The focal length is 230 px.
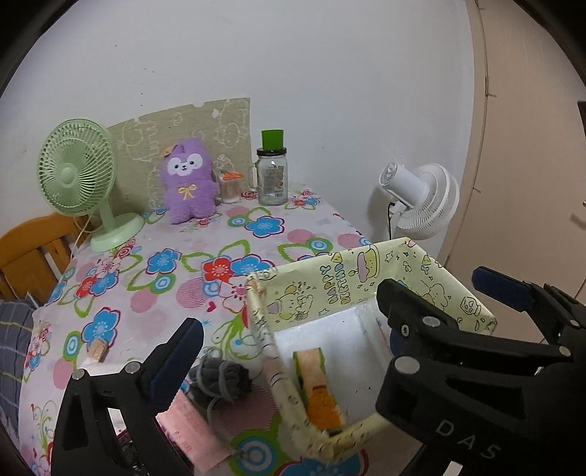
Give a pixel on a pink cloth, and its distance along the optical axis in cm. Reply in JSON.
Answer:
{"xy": [190, 428], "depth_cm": 14.5}

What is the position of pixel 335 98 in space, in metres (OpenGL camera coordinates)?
(0.124, 0.486, -0.567)

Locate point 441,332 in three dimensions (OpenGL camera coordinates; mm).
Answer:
(49, -26, -62)

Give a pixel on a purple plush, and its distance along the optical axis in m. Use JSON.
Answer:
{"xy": [188, 179], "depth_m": 0.462}

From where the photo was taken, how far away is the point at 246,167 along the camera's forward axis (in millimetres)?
611

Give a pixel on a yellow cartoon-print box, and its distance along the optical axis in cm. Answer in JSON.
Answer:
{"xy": [344, 281], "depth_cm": 23.8}

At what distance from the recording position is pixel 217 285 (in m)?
0.322

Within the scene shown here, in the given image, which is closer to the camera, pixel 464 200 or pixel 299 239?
pixel 299 239

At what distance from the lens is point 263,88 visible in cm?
49.2

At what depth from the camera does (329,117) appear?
60.1 centimetres

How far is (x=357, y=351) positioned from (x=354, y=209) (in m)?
0.682

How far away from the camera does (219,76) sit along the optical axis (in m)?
0.431

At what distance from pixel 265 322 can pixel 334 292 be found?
106mm

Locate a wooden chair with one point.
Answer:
(25,252)

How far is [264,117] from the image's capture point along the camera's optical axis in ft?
1.783

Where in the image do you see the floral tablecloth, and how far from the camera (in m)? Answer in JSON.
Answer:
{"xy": [256, 234], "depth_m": 0.441}

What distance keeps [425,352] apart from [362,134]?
30.42 inches

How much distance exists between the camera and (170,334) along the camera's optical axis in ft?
0.805

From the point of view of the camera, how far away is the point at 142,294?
0.981 feet

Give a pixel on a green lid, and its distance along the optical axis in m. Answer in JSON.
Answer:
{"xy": [273, 140], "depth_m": 0.467}

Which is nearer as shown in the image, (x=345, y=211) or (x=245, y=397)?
(x=245, y=397)

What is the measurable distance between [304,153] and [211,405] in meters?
0.669

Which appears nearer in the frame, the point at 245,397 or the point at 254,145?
the point at 245,397
